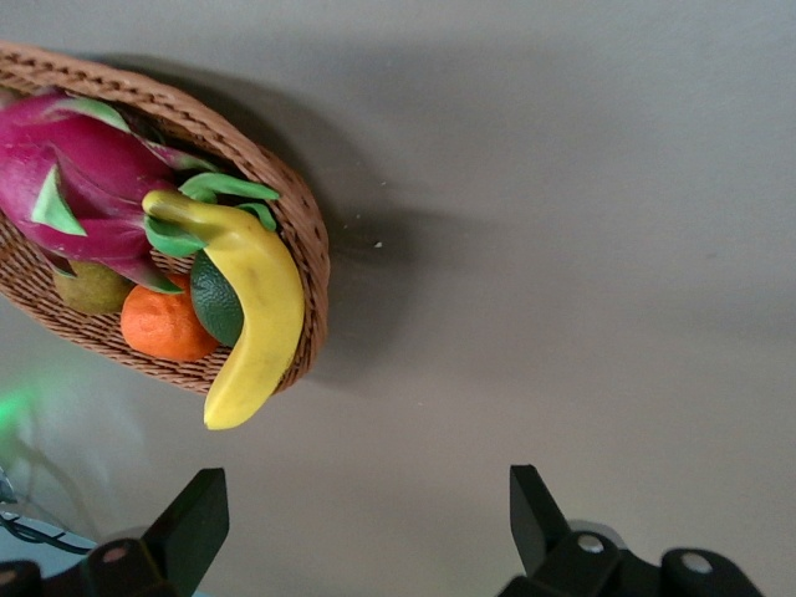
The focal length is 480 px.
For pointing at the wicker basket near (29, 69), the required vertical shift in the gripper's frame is up.
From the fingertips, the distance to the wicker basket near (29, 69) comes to 31 cm.
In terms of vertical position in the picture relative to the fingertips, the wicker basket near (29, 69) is further up.
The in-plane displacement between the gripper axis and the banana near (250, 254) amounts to 7 cm to the left and 7 cm up.
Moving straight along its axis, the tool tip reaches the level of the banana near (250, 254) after 11 cm.
